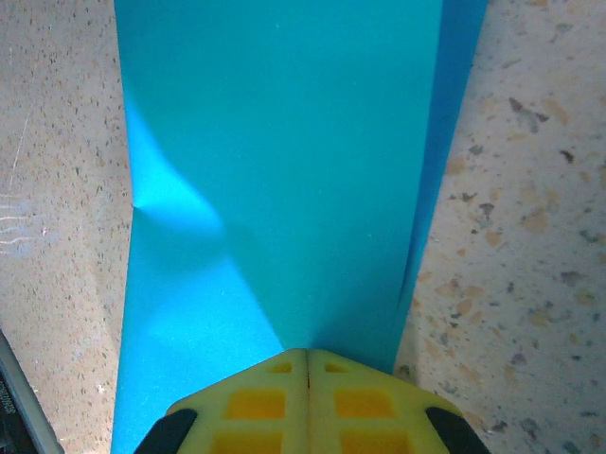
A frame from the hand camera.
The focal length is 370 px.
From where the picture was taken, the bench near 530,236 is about 0.061 m away.
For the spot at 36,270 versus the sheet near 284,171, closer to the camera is the sheet near 284,171.
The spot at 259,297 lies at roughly 0.101 m from the camera.
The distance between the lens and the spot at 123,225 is 0.156 m.
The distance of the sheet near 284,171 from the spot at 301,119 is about 0.013 m.
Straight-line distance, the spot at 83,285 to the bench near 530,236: 0.203 m.
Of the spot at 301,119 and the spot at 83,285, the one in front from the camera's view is the spot at 301,119.
